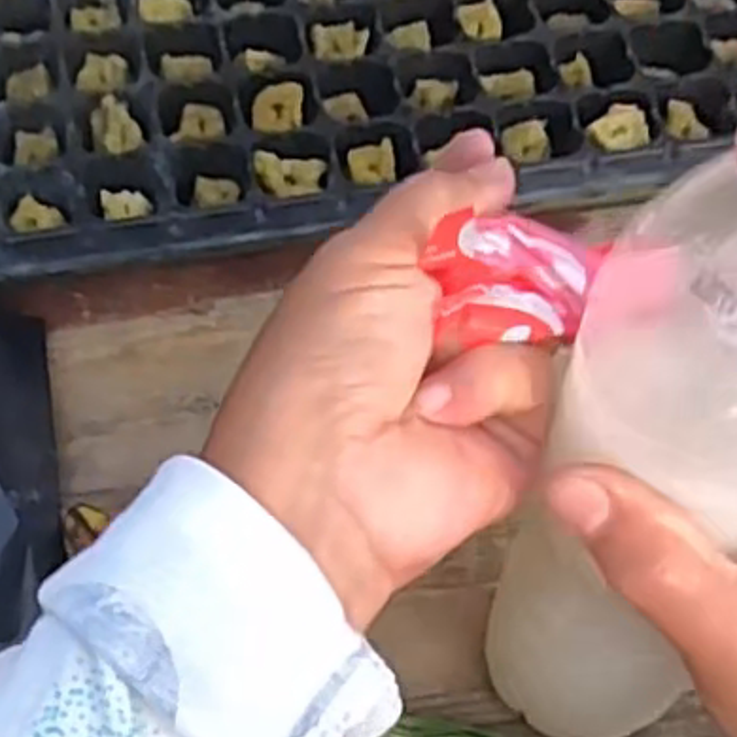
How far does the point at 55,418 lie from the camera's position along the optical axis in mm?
404

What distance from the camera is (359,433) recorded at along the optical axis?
0.776 ft

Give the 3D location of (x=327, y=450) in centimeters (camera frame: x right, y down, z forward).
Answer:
(-0.9, 1.9, 23.5)

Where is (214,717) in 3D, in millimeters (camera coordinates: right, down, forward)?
(-31, 70, 209)

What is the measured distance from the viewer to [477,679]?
362 mm

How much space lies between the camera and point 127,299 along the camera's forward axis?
44.0 centimetres

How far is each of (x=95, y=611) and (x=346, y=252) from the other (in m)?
0.099

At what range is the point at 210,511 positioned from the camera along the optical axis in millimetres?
228

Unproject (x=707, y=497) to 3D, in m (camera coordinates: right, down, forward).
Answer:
(0.071, 0.028, 0.234)

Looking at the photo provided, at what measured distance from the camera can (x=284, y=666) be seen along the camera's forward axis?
215mm

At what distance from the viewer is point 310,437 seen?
0.235 meters

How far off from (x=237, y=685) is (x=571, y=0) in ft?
1.210

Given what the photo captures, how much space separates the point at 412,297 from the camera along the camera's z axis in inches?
9.86

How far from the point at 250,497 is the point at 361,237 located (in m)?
0.067

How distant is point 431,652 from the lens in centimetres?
36.5
